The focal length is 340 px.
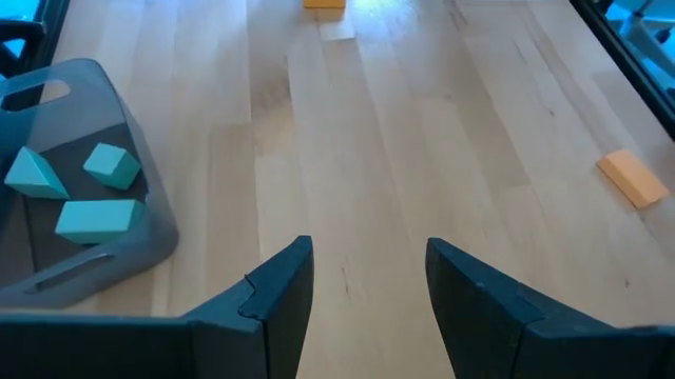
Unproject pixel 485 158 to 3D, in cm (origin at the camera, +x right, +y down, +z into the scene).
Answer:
(15.8, -3.8, 37.1)

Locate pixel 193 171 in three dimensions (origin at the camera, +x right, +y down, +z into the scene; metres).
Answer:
(-0.153, -0.023, 0.355)

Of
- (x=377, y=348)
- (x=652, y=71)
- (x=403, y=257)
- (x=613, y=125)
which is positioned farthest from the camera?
(x=652, y=71)

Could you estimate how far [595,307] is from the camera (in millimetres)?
299

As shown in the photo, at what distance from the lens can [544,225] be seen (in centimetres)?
33.5

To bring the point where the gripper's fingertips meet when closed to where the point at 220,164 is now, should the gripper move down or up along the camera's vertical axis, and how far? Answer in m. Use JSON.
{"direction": "up", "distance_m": 0.049}

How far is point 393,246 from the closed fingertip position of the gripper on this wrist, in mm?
218

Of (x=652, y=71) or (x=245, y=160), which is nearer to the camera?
(x=245, y=160)

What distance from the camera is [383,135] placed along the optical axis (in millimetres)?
382

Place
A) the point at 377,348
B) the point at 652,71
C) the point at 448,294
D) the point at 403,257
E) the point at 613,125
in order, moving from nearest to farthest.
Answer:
the point at 448,294
the point at 377,348
the point at 403,257
the point at 613,125
the point at 652,71

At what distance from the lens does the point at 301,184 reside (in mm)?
351

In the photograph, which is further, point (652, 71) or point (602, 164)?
point (652, 71)

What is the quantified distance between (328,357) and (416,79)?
330mm

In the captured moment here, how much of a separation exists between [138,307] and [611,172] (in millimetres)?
481

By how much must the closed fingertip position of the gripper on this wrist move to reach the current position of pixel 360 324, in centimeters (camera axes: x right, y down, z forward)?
(0.6, 9.2, 17.9)

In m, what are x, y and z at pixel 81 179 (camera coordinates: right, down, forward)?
(-0.264, -0.014, 0.344)

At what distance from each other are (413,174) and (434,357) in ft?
0.573

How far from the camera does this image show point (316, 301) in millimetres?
297

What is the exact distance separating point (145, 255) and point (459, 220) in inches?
11.33

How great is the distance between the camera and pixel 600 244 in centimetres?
32.7

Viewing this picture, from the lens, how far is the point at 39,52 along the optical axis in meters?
0.413

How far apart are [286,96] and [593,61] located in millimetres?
408

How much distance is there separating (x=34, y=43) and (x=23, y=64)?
0.102ft

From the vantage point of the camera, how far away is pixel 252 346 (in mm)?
51

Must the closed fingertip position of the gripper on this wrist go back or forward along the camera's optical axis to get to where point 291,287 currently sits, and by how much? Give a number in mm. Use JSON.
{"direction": "back", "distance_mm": 39}

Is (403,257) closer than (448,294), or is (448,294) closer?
(448,294)

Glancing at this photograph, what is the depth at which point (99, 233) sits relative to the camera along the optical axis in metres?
0.293
